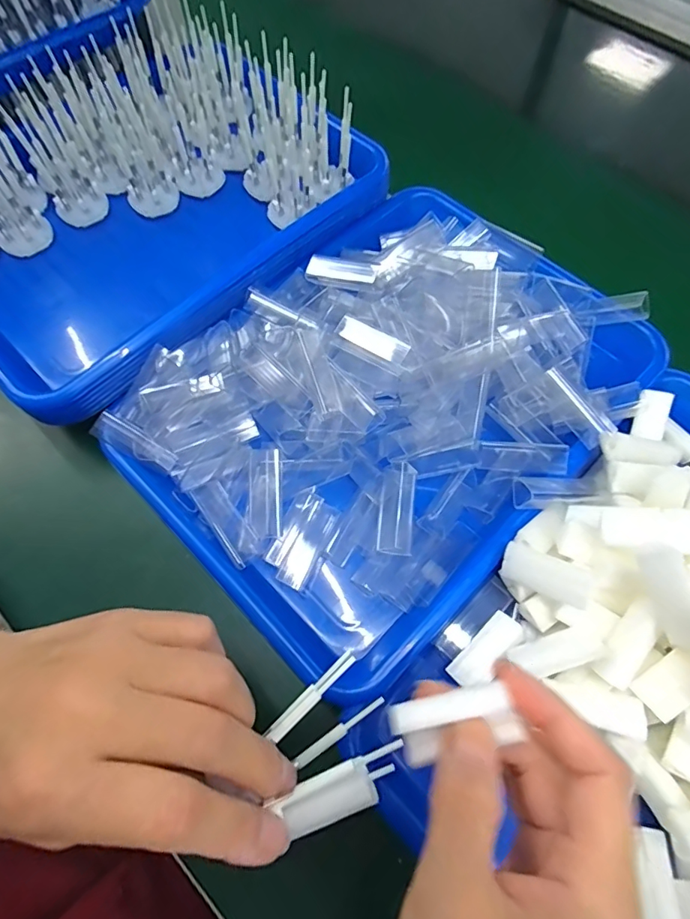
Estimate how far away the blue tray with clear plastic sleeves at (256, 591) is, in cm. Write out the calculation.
Endpoints: (222, 588), (573, 274)
Physical size ~ 32.0 cm
Size in the image = sqrt((573 - 222)**2 + (588 - 274)**2) = 471 px
Focal length ~ 480 px
Distance from the camera = focal length * physical size / size in the image = 480 * 32.0 / 471 = 32.6 cm
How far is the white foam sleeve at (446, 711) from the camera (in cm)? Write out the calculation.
Endpoints: (392, 735), (511, 704)
Physical size ~ 4.8 cm
Size in the image = sqrt((511 - 392)**2 + (735 - 704)**2) = 123 px
Distance from the camera = focal length * physical size / size in the image = 480 * 4.8 / 123 = 18.7 cm
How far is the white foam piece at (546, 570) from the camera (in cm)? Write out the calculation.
Endpoints: (503, 558), (593, 593)
Physical size ~ 5.1 cm
Size in the image = sqrt((593 - 503)**2 + (593 - 558)**2) = 97 px
Distance from the camera = focal length * physical size / size in the image = 480 * 5.1 / 97 = 25.2 cm
